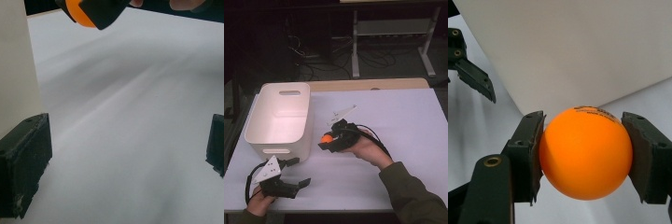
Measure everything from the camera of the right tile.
[request] distance from camera to the ball near (585,158)?
[reply] 6.3cm
[request] Which is the more faraway one, the point at (647,112) or the point at (519,183)?
[reply] The point at (647,112)
[request] i need the depth for the point at (523,108)
[reply] 18.4cm
[request] Depth of the point at (530,47) from the viewer?
[reply] 12.5cm
[request] What distance is there between the ball near (585,158) and the point at (647,112)?
[reply] 16.8cm
